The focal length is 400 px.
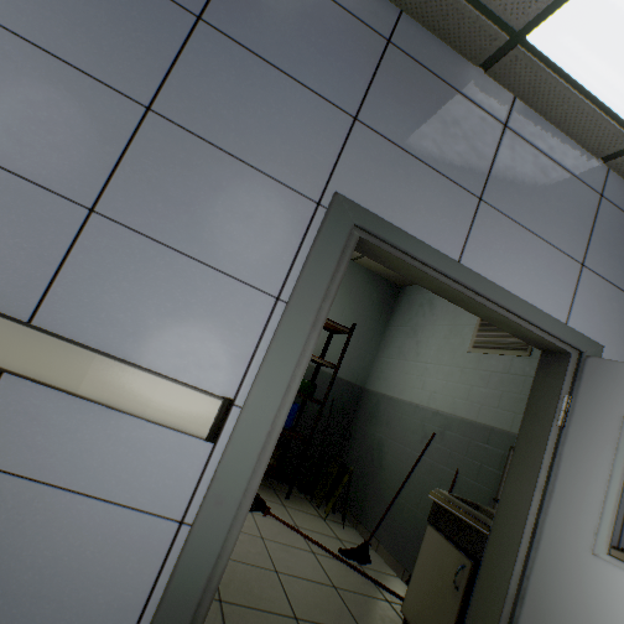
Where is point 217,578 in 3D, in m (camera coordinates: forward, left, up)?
(1.62, 0.38, -1.07)

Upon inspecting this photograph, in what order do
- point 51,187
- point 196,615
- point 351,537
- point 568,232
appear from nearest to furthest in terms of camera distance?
1. point 51,187
2. point 196,615
3. point 568,232
4. point 351,537

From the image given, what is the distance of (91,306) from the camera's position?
152cm

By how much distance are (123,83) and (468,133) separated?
67.8 inches

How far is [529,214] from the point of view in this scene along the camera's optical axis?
2.26m

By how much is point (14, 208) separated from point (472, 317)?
4.19 meters

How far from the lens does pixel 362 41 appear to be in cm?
196

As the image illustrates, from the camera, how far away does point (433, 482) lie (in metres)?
3.94

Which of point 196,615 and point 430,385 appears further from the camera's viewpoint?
point 430,385

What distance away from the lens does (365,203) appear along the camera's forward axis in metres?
1.92

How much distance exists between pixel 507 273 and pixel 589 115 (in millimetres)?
1012

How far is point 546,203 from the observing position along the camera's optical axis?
7.58ft

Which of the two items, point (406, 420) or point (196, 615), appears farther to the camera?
point (406, 420)

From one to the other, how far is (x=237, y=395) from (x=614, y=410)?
190 centimetres

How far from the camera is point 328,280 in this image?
1.81 metres

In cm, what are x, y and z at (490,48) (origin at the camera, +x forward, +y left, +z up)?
(206, -94, 139)

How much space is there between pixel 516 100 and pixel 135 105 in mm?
2065

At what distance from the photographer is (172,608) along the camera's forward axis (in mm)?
1541

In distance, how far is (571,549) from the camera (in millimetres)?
1945

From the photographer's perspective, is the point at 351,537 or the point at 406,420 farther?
the point at 406,420

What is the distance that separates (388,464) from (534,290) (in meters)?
3.14

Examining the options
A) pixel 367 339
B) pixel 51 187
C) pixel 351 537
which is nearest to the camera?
pixel 51 187

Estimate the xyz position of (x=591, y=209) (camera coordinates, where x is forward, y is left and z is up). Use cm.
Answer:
(243, -172, 63)
